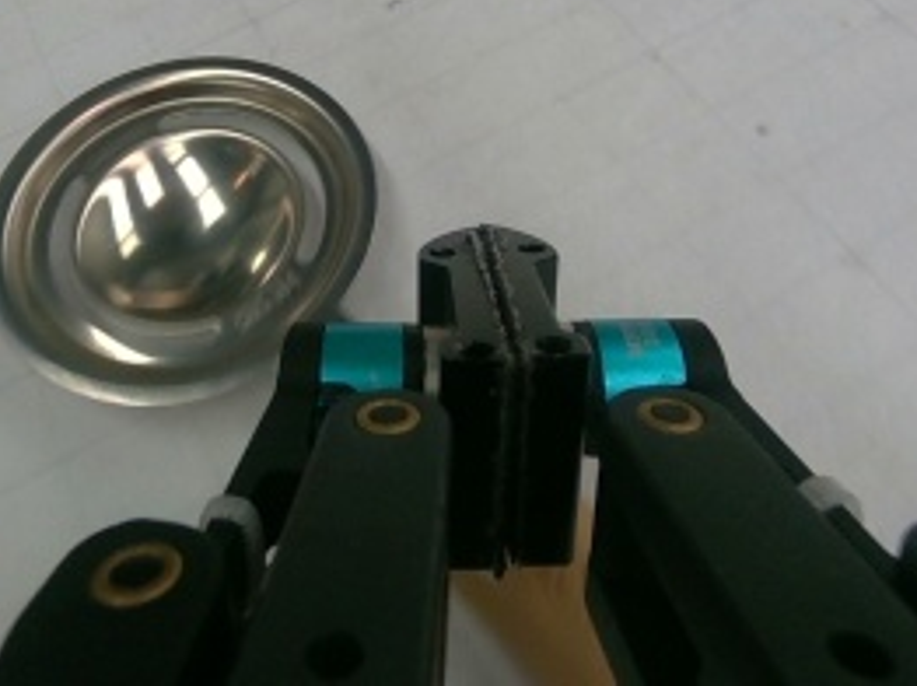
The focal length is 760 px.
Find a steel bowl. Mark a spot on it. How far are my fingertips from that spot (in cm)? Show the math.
Where the fingertips would meet: pixel (461, 323), depth: about 11.2 cm
Steel bowl: pixel (183, 208), depth: about 14.9 cm
Forward = object depth - fingertip depth = 14.9 - 11.2 = 3.7 cm
Right of the fingertips: about -5.1 cm
Down from the fingertips: about -2.0 cm
Distance = sqrt(forward^2 + right^2 + down^2) = sqrt(3.7^2 + (-5.1)^2 + (-2.0)^2) = 6.6 cm
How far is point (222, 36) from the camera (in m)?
0.18
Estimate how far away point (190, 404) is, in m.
0.14
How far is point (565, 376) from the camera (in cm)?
7.3
